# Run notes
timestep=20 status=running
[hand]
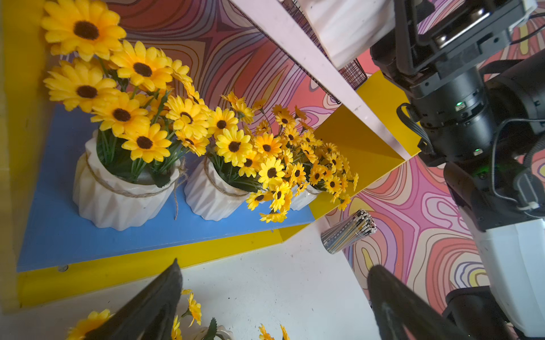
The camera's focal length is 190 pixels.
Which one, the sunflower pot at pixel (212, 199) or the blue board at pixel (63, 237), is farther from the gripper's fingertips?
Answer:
the blue board
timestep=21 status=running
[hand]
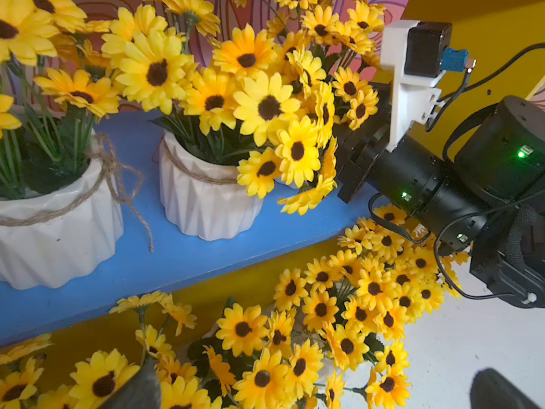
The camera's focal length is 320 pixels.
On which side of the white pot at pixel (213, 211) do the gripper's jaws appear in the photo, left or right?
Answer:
right
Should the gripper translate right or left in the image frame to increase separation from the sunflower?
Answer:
right
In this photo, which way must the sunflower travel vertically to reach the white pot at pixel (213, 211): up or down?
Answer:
up
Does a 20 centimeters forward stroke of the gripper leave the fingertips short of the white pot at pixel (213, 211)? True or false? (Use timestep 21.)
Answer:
false
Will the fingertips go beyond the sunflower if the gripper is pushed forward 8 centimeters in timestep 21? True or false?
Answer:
false
